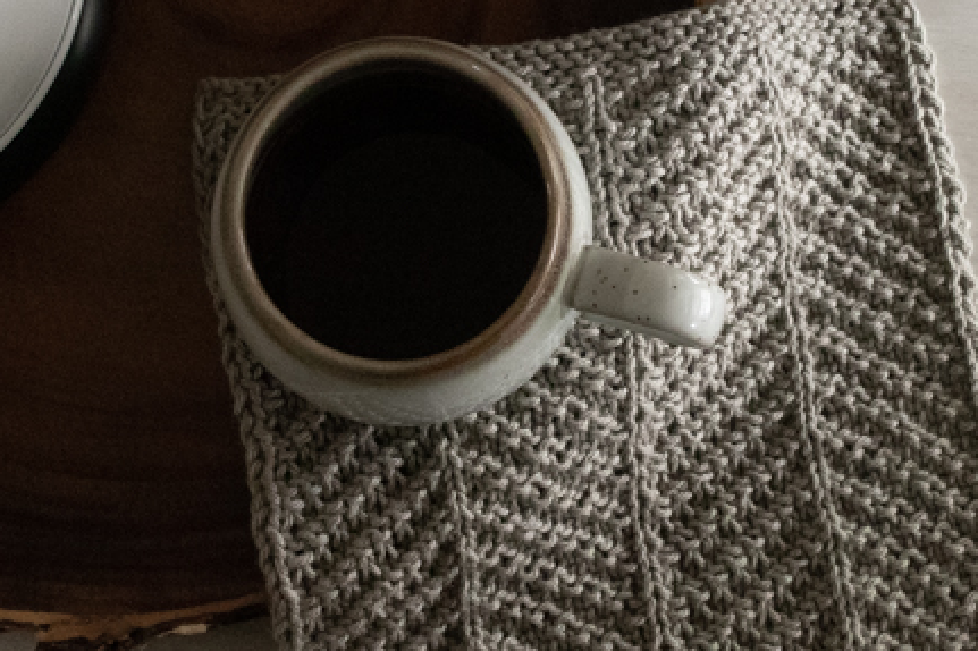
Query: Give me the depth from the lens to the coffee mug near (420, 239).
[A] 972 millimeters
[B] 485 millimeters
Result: B
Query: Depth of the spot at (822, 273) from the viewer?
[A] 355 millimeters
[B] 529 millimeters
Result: B
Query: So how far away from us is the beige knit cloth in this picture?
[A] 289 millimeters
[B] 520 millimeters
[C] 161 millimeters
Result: B
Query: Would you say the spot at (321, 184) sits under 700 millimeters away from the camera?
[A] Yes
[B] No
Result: A
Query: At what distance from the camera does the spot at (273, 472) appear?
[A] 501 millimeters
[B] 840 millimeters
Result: A
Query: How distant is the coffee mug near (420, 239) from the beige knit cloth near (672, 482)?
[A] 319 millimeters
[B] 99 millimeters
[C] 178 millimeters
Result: B
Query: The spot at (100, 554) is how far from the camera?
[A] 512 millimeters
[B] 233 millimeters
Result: A
